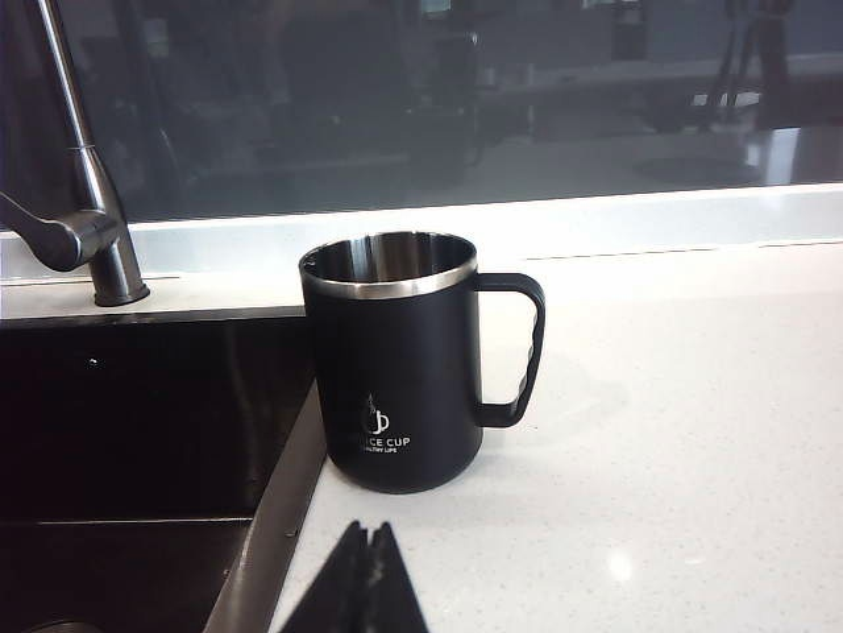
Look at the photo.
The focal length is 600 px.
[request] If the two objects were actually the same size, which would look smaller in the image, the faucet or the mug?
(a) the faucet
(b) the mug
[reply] (a) the faucet
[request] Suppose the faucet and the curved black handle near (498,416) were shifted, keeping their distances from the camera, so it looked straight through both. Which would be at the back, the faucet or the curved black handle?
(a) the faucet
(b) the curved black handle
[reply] (a) the faucet
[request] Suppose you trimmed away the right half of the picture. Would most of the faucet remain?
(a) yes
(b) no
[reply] (a) yes
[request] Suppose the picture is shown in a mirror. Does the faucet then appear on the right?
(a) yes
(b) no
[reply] (a) yes
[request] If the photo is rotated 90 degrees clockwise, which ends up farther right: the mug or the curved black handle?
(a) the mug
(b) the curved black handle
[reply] (a) the mug
